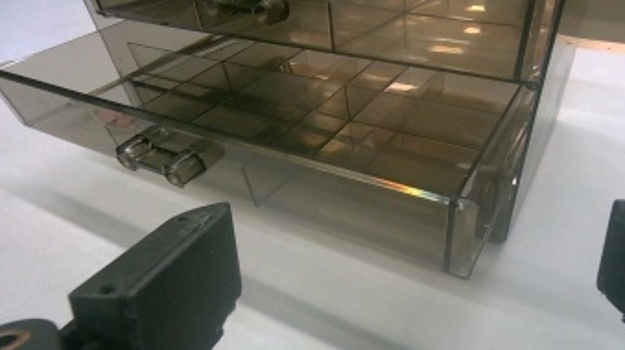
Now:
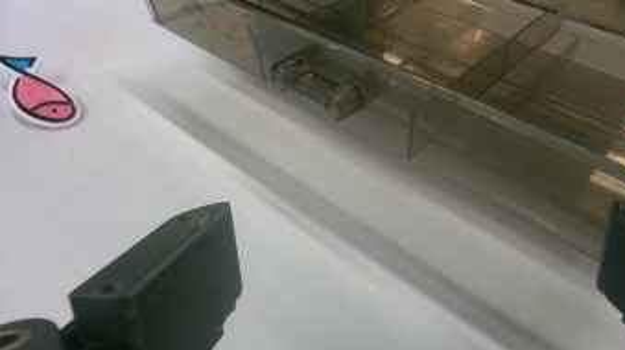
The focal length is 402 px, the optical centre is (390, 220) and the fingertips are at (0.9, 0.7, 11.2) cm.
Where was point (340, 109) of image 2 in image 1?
[178, 177]
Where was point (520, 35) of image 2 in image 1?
[355, 81]
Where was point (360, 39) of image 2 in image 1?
[224, 106]
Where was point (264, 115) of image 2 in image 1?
[151, 191]
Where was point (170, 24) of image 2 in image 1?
[38, 125]
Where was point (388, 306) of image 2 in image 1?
[262, 349]
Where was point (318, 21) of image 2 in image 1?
[180, 95]
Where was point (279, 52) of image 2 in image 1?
[128, 134]
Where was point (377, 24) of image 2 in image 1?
[242, 90]
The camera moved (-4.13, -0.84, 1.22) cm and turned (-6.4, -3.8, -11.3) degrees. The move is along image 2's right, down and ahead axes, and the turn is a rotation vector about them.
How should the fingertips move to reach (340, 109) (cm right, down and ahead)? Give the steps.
In image 1: (178, 177)
Lens distortion: small
Corrected for the turn = (178, 177) rotated by (6.4, 3.8, 11.3) degrees = (223, 95)
Shift in x = 223 - 340 = -117 px
Pixels from centre = 223 - 390 = -167 px
Depth = (focal length · move right - pixels from centre · move ahead) / shift = (402 · (-4.13) - (-167) · 1.22) / (-117) = (-1660.26 - (-203.74)) / (-117) = -1456.52 / (-117) = 12.4 cm
Right of the camera = (x - centre x) · depth / focal length = (340 - 390) · 12.4 / 402 = -1.5 cm
Down from the camera = (y - centre y) · depth / focal length = (109 - 220) · 12.4 / 402 = -3.4 cm
Offset = (right, down, depth) - fingertips = (-1.5, -3.4, 12.4) - (0.9, 0.7, 11.2) = (-2.4, -4.1, 1.2) cm
Would closing now pinch that exact spot? no
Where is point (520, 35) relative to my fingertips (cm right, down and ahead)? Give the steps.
In image 1: (355, 81)
Lens distortion: small
Corrected for the turn = (355, 81) rotated by (6.4, 3.8, 11.3) degrees = (414, 27)
Shift in x = 414 - 520 = -106 px
Pixels from centre = 414 - 390 = 24 px
Depth = (focal length · move right - pixels from centre · move ahead) / shift = (402 · (-4.13) - 24 · 1.22) / (-106) = (-1660.26 - 29.28) / (-106) = -1689.54 / (-106) = 15.9 cm
Right of the camera = (x - centre x) · depth / focal length = (520 - 390) · 15.9 / 402 = 5.1 cm
Down from the camera = (y - centre y) · depth / focal length = (35 - 220) · 15.9 / 402 = -7.3 cm
Offset = (right, down, depth) - fingertips = (5.1, -7.3, 15.9) - (0.9, 0.7, 11.2) = (4.2, -8.0, 4.7) cm
Would closing now pinch that exact spot? no
